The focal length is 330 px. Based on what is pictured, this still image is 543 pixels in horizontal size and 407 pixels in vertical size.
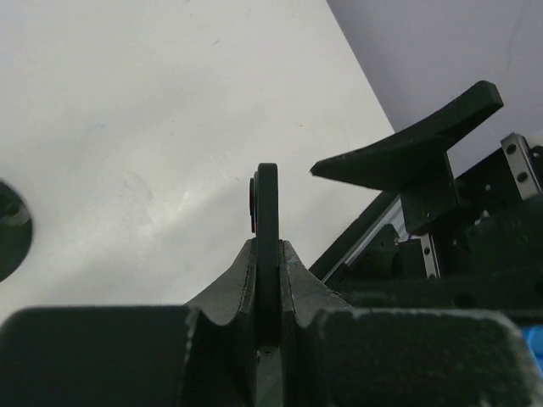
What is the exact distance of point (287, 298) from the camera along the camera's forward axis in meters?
0.083

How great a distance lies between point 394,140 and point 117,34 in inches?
13.81

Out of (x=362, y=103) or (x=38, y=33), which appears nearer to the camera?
(x=38, y=33)

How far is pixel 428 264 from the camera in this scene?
0.772ft

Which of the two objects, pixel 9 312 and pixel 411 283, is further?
pixel 9 312

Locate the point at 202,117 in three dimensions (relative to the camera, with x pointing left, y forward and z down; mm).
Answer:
(93, 435, -120)

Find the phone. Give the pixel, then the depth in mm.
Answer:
(269,213), 124 mm

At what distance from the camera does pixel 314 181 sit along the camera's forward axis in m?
0.528

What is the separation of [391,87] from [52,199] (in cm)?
62.4

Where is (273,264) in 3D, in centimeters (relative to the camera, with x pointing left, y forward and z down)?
(0.0, 11.5, 1.9)

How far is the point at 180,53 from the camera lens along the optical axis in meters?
0.432

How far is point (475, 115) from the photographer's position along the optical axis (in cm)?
20.0

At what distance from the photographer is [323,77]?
22.84 inches

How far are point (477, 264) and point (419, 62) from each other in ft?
1.784

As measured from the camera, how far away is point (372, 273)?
1.714 ft

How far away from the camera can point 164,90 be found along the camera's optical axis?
412 millimetres

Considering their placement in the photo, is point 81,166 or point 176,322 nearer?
point 176,322
